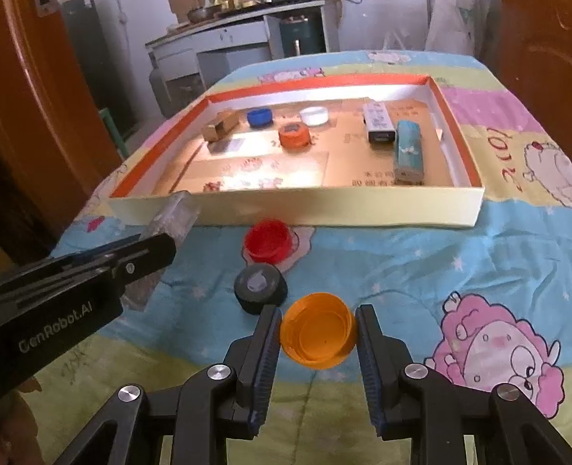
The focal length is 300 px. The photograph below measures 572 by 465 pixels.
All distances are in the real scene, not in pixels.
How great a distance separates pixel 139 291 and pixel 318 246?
0.369 ft

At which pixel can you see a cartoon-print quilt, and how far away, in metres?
[498, 251], 0.156 metres

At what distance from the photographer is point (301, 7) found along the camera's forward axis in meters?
1.287

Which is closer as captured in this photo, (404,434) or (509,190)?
(404,434)

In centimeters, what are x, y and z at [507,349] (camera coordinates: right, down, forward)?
(11.0, 6.0, 11.6)

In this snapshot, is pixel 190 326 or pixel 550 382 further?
pixel 190 326

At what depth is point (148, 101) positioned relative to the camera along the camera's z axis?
2492 millimetres

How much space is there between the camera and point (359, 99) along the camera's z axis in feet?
1.124

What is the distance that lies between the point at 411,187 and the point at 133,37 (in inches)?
116.93

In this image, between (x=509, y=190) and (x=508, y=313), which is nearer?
(x=508, y=313)

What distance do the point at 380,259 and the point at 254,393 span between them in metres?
0.123

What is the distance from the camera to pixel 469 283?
0.484 feet

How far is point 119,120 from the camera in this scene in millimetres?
2414

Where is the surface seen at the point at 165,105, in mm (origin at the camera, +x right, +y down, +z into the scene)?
(-963, -977, 2116)

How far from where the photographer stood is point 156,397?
0.233 ft

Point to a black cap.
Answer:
(260, 290)

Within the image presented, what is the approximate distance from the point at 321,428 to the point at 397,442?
0.035m

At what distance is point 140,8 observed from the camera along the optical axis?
187.0 cm

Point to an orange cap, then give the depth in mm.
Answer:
(318, 331), 114 mm

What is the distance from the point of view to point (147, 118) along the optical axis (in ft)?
8.641

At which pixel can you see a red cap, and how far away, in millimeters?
(267, 241), 199 millimeters
